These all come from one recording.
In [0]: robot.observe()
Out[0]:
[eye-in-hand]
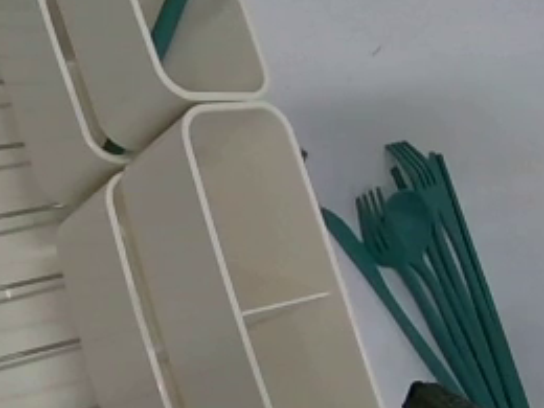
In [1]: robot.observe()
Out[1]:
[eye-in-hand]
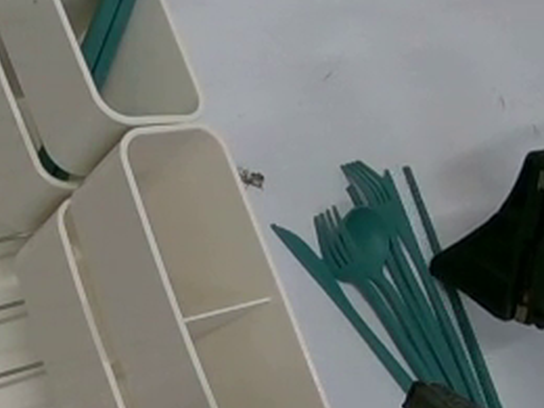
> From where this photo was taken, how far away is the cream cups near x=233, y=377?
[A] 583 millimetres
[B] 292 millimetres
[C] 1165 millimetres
[B]
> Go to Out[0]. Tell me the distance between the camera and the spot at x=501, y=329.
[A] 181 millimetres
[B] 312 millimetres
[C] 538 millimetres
[C]
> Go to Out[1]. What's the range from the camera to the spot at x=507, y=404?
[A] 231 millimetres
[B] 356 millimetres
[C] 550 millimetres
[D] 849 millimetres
[C]
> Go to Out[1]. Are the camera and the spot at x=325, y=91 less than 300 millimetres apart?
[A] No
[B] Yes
[A]
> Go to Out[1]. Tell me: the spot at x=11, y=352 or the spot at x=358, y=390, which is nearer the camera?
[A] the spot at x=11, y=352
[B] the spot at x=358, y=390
[A]
